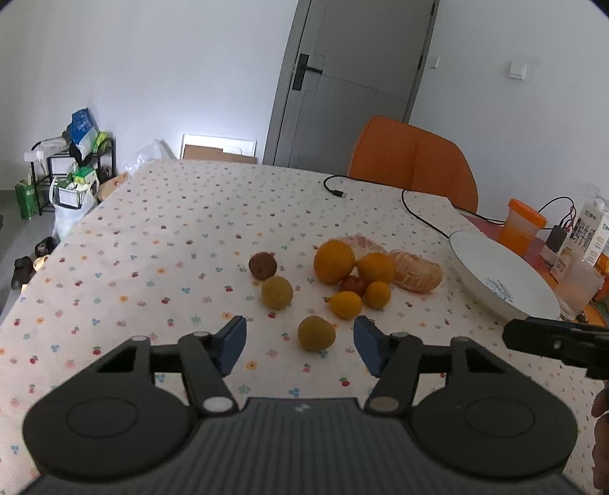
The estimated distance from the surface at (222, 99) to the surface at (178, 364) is 170.0 centimeters.
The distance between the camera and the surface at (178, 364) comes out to 8.6 centimeters.
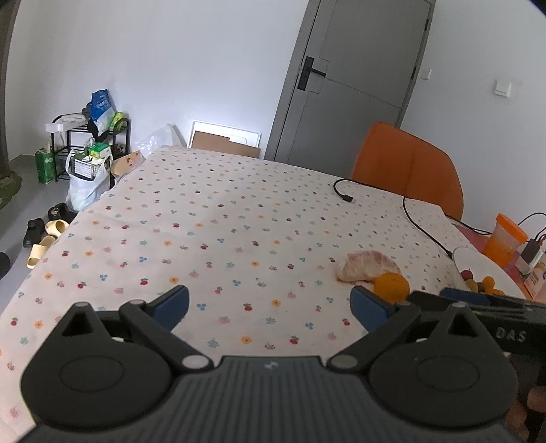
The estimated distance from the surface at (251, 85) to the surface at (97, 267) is 155.9 centimeters.
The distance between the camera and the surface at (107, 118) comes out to 128.1 centimeters.
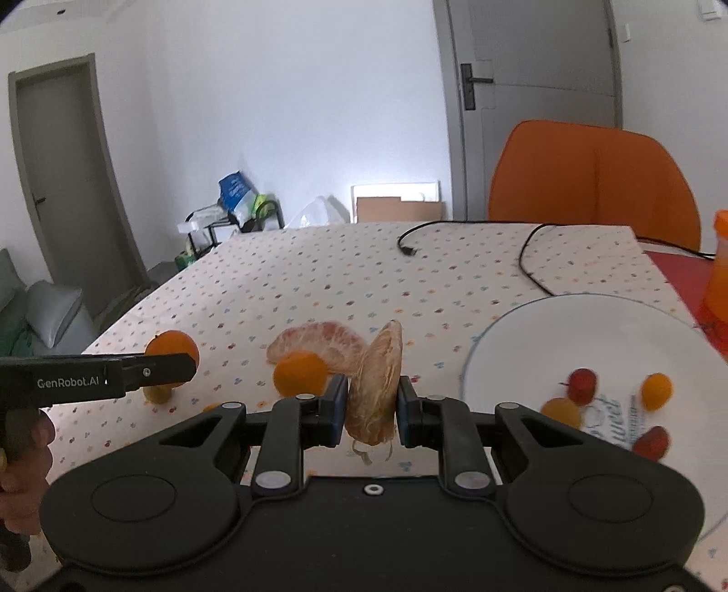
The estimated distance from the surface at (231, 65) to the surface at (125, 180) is 136.5 centimeters.
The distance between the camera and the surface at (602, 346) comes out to 21.3 centimeters.
